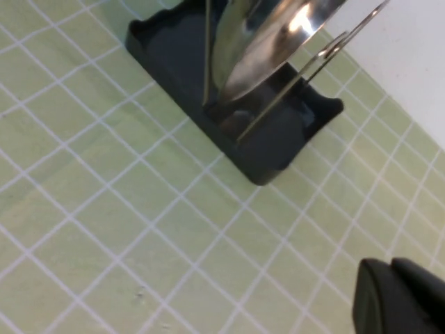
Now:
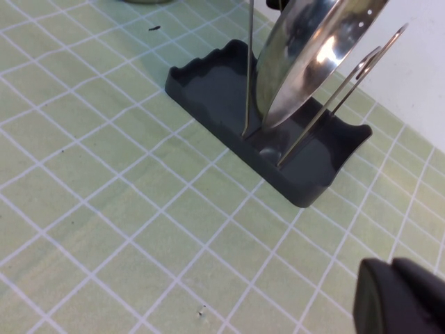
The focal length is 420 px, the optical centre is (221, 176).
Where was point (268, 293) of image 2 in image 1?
[210, 275]
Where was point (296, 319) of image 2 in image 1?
[236, 301]
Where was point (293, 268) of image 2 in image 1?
[240, 249]
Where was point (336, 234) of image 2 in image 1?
[291, 215]
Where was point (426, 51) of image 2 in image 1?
[417, 19]
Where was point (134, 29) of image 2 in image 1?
out of view
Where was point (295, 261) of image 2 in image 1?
[244, 243]
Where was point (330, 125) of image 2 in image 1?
[303, 95]
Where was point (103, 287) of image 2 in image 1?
[37, 267]
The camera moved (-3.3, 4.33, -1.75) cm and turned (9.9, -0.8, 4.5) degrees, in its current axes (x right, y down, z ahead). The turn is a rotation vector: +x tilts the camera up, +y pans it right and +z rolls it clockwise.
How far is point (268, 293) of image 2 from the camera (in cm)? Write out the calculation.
Same point in image 1: (210, 275)
Lens distortion: small
With the camera's turn undone = (210, 275) rotated by (-9.9, 0.8, -4.5) degrees = (227, 356)
Disparity in y = 356 - 293 = 63 px
Pixels from centre = 356 - 176 = 180 px
Depth = (focal length × move down - pixels from centre × move ahead) / disparity = (420 × 4.33 - 180 × (-1.75)) / 63 = (1818.6 - (-315)) / 63 = 2133.6 / 63 = 33.9 cm
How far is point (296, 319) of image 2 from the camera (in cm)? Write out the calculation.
Same point in image 1: (236, 301)
Lens distortion: small
With the camera's turn undone = (236, 301) rotated by (-9.9, 0.8, -4.5) degrees = (257, 383)
Disparity in y = 383 - 319 = 64 px
Pixels from centre = 383 - 176 = 207 px
Depth = (focal length × move down - pixels from centre × move ahead) / disparity = (420 × 4.33 - 207 × (-1.75)) / 64 = (1818.6 - (-362.25)) / 64 = 2180.85 / 64 = 34.1 cm
